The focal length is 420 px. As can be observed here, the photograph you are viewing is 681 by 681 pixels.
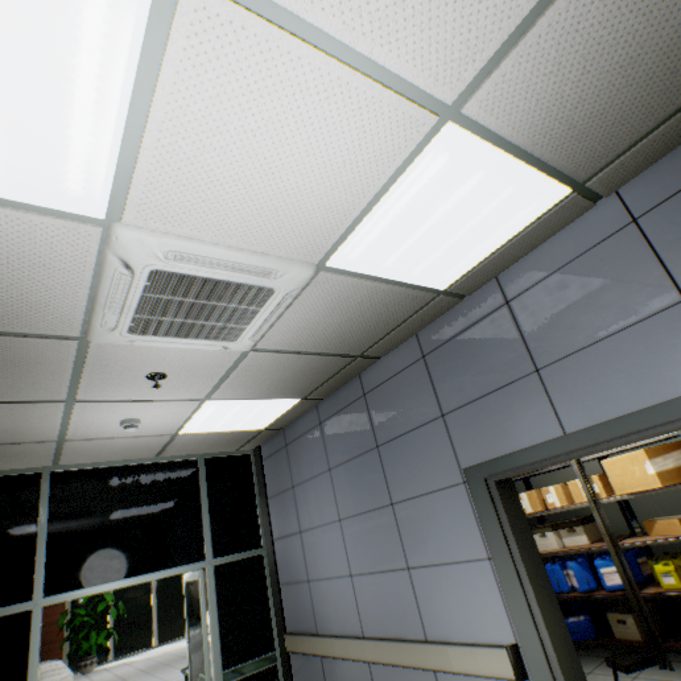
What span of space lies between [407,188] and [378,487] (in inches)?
104

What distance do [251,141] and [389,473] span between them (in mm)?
2829

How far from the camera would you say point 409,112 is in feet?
5.15

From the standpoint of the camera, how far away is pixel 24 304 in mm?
2070

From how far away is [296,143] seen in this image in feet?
5.20

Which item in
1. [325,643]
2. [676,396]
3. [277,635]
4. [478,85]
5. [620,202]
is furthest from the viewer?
[277,635]

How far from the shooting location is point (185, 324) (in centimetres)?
244

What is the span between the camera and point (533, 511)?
5639 mm

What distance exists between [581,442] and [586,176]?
1.40 meters

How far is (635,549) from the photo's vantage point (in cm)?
500

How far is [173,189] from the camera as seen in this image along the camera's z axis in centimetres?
165

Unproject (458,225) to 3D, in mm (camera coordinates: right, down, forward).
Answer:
(629, -612, 2244)

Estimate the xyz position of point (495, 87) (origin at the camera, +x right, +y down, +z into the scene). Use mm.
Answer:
(569, -924, 1551)

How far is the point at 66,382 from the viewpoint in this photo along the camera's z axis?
2.88 metres

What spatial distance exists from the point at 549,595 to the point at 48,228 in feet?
10.6

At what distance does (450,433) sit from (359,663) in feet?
7.71

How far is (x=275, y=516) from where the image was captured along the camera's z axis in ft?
16.9

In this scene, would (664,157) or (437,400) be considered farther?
(437,400)

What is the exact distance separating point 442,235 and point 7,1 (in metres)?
1.87

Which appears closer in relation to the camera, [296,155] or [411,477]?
[296,155]

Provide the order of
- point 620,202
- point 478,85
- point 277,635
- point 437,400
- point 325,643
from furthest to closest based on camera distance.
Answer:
point 277,635
point 325,643
point 437,400
point 620,202
point 478,85

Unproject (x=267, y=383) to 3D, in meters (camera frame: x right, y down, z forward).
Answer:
(-0.64, 0.38, 3.70)
